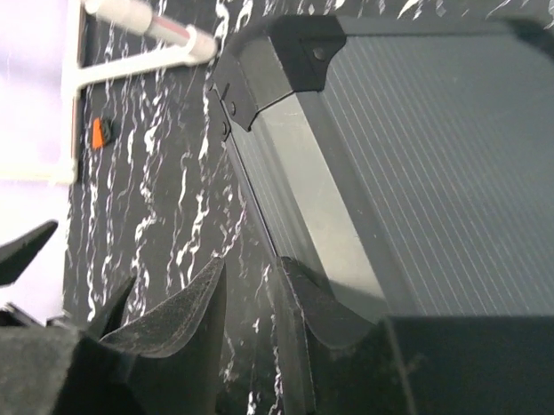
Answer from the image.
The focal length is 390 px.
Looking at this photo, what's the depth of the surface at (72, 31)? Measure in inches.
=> Estimated at 27.8 in.
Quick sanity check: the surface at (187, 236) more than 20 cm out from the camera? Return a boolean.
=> true
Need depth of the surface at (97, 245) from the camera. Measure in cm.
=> 68.7 cm or so.
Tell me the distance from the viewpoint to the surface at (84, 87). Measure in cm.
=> I'd estimate 71.9 cm.
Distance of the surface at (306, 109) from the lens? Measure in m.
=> It's about 0.140 m away.
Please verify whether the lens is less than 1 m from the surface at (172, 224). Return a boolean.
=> true
